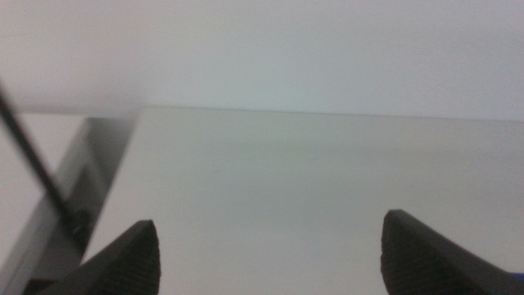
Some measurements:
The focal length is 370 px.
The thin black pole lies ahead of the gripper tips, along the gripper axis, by 31.3 centimetres.
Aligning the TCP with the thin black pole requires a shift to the left.
